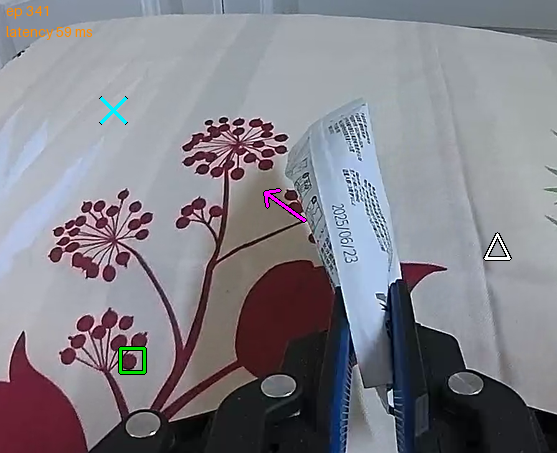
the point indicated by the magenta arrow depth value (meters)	0.21
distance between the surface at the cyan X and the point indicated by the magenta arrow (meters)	0.13
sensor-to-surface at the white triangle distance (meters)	0.18
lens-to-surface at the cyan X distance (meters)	0.27
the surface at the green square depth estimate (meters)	0.15
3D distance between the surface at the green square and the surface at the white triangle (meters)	0.16
